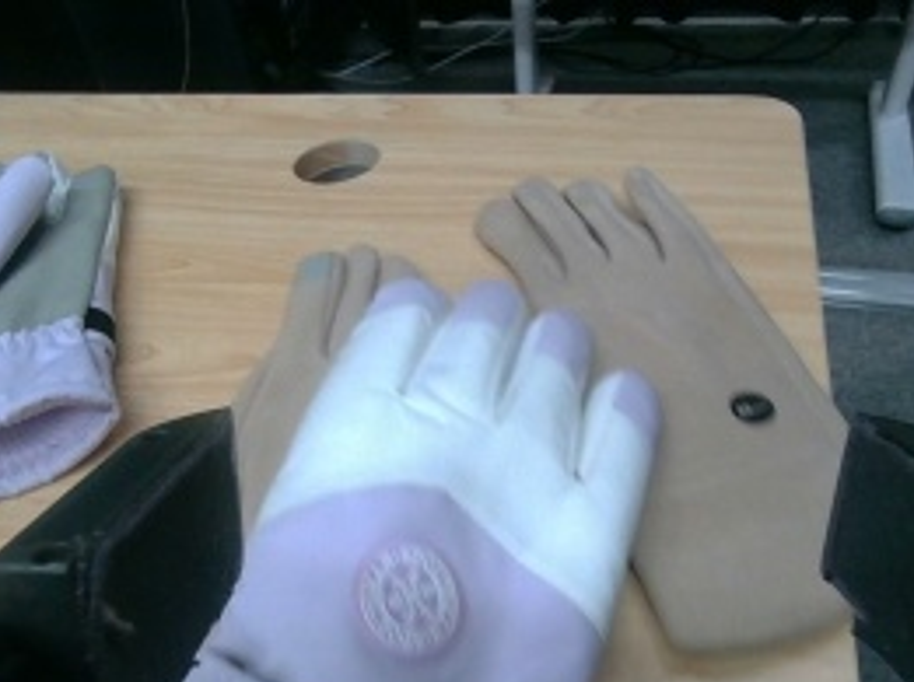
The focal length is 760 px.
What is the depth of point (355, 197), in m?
0.402
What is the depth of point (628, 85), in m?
1.774
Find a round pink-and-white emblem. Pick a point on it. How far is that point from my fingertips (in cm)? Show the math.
Where the fingertips would meet: at (517, 477), depth ~ 11.2 cm
Round pink-and-white emblem: at (411, 603), depth ~ 18.6 cm
Ahead = object depth - fingertip depth = 18.6 - 11.2 = 7.4 cm
Right of the fingertips ~ -2.0 cm
Down from the fingertips ~ 3.6 cm
Distance = sqrt(ahead**2 + right**2 + down**2) = sqrt(7.4**2 + (-2.0)**2 + 3.6**2) = 8.5 cm
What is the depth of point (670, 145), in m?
0.402
